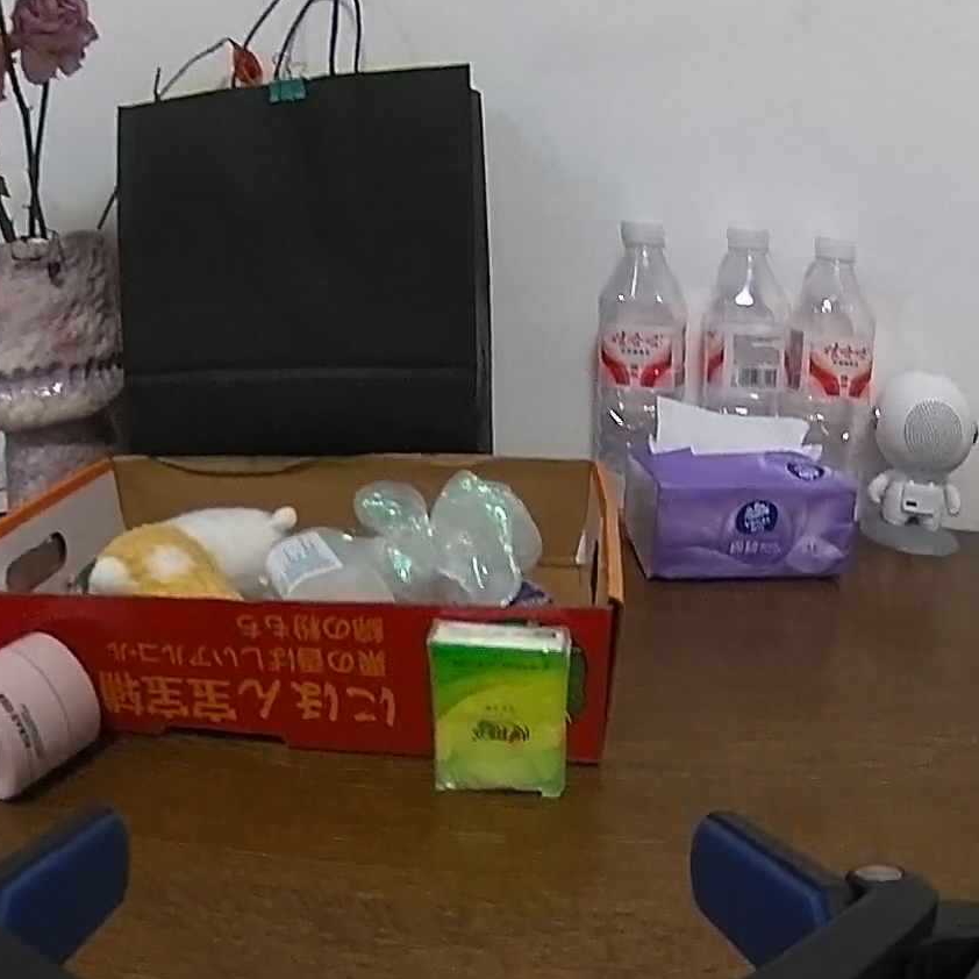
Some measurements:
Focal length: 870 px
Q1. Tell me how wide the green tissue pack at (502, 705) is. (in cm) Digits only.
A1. 5

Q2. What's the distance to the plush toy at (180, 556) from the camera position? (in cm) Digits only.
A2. 40

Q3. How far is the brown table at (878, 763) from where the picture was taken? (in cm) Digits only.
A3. 33

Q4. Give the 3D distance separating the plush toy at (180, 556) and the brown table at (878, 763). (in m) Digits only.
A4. 0.33

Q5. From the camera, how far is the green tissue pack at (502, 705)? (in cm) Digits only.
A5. 31

